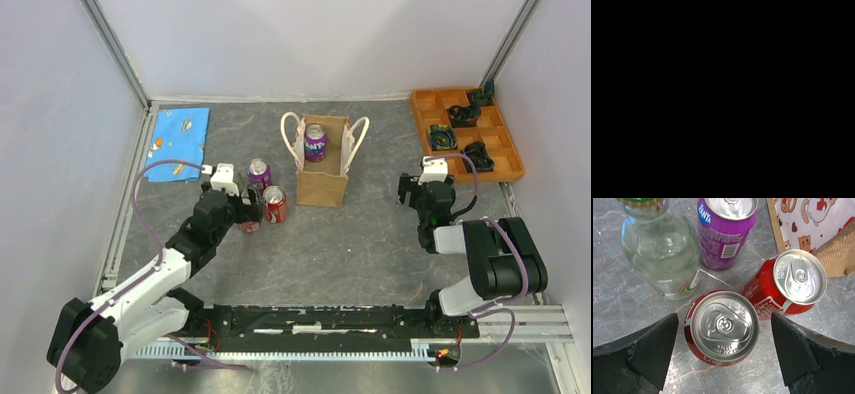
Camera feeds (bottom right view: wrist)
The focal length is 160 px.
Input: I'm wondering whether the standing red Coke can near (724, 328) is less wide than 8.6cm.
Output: yes
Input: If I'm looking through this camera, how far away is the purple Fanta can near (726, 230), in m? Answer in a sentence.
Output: From the lens, the purple Fanta can near (726, 230) is about 0.157m away.
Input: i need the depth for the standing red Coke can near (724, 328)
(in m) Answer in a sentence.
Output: From the viewpoint of this photo, the standing red Coke can near (724, 328) is 0.123m away.
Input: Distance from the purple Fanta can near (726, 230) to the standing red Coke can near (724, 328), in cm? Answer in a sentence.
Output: The distance separating the standing red Coke can near (724, 328) and the purple Fanta can near (726, 230) is roughly 9.6cm.
